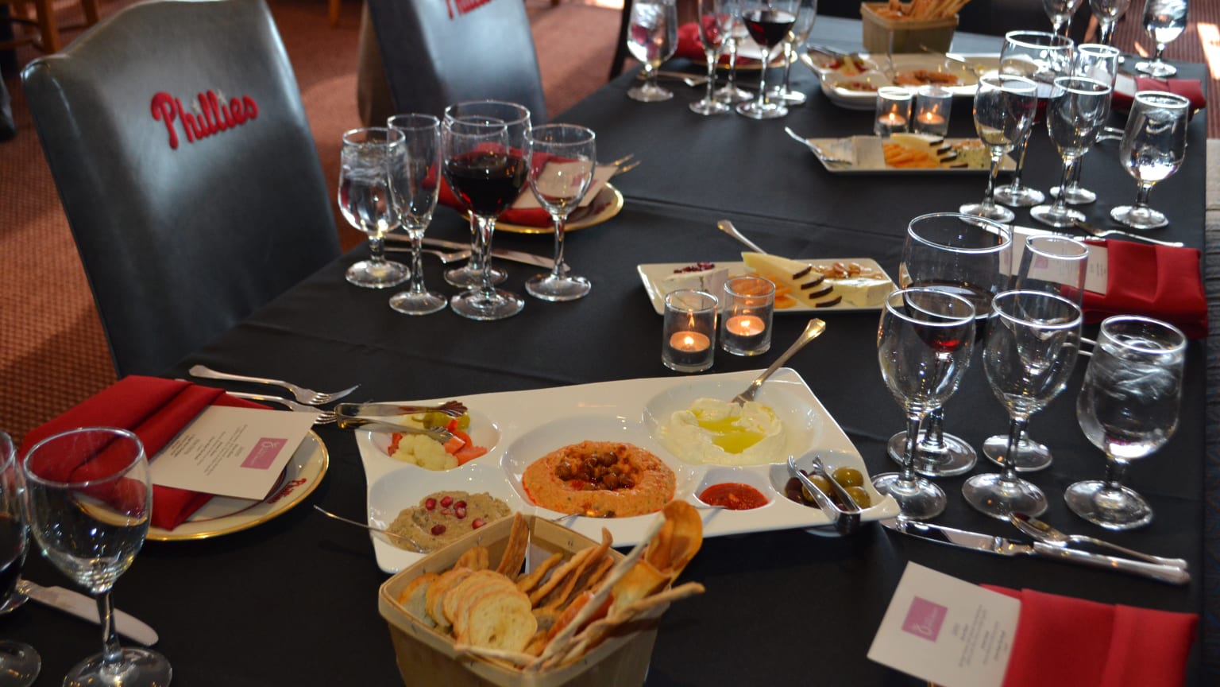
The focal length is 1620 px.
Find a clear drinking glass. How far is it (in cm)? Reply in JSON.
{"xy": [1056, 280], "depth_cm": 131.7}
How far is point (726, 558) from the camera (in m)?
1.186
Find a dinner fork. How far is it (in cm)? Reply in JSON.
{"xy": [287, 386], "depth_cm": 138.4}
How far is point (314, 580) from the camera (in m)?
1.156
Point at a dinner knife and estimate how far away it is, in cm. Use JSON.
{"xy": [1035, 549], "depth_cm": 119.2}
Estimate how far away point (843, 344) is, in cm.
150.0
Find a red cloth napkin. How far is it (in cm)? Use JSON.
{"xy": [149, 425], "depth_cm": 125.4}
